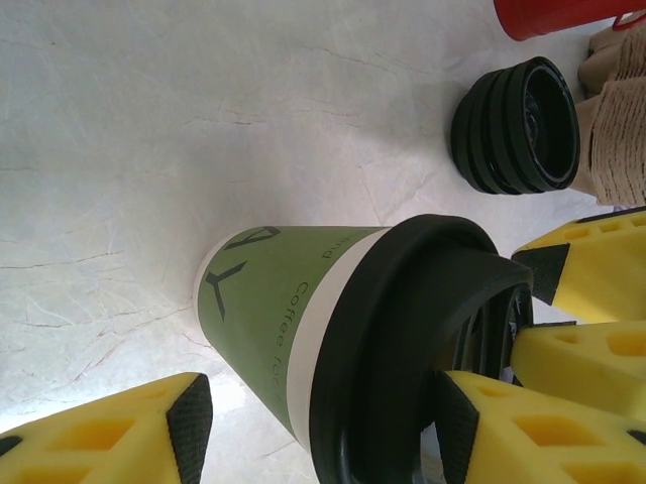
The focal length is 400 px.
Query: Does a 42 mm opening suffice to grasp the spare lids across its width? Reply YES or NO.
Result: NO
Query: Guess how far the spare lids is from the lens.
Result: 244 mm
Query: Which has more distance from the camera: the takeout coffee or the black plastic lid?
Result: the takeout coffee
Query: Which one is more distant from the lens: the red cup or the table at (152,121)?
Result: the red cup
